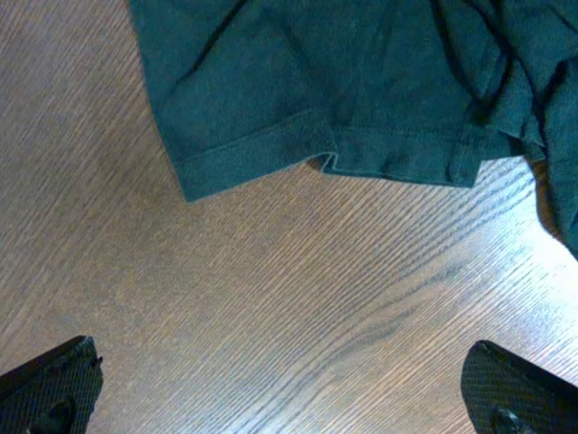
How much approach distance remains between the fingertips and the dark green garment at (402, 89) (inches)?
5 inches.
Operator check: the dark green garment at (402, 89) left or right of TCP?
Right.
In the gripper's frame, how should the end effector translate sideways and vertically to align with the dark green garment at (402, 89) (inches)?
2 inches to the right / 2 inches up.
